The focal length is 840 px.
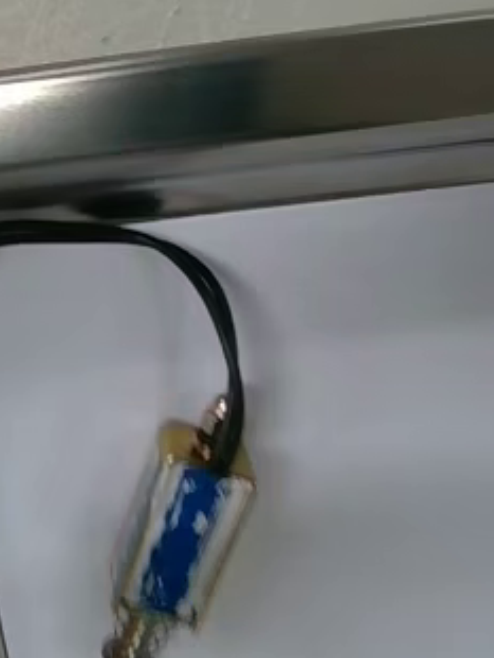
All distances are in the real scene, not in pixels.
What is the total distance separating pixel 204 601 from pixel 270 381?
3.8 centimetres

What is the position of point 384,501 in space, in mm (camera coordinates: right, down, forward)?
(24, 30, 149)

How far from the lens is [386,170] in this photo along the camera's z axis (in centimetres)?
12.9

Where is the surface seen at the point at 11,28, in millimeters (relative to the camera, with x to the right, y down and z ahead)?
(-36, -46, 124)

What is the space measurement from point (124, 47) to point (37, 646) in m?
0.106

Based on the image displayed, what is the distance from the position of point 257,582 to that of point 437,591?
0.107ft

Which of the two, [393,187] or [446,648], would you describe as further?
[446,648]

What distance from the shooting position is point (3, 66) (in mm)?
125

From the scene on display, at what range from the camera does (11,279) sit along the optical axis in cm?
13.1

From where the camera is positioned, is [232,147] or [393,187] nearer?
[232,147]

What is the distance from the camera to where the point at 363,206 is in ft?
0.439

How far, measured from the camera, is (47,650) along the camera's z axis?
0.151 m

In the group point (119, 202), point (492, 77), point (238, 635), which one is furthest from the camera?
point (238, 635)

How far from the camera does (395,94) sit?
10.1cm

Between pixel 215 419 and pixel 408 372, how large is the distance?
0.033 metres

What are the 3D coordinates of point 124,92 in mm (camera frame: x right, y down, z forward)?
(-15, -28, 98)

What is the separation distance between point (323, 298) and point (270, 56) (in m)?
0.049

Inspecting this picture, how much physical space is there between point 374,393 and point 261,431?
0.065ft

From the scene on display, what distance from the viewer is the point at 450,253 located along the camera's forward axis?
0.450 ft

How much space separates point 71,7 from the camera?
0.124m

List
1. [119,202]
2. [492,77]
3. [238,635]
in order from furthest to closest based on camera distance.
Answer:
1. [238,635]
2. [119,202]
3. [492,77]

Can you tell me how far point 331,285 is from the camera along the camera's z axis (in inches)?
5.40
